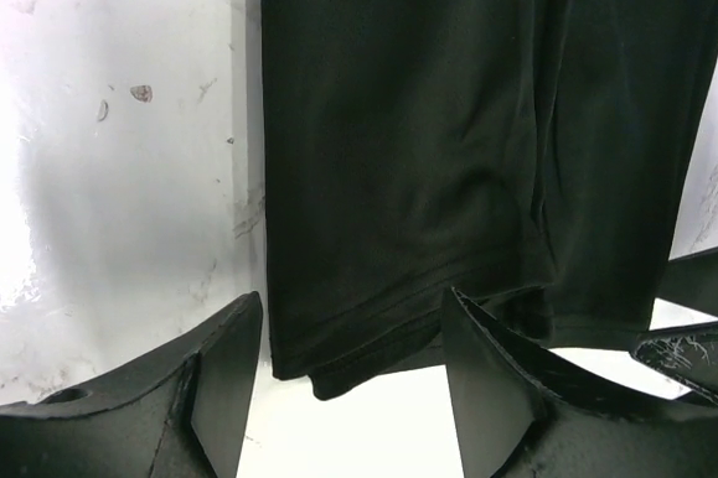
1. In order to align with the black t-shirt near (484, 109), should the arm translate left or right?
right
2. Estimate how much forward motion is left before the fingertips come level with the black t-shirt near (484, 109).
3.0 in
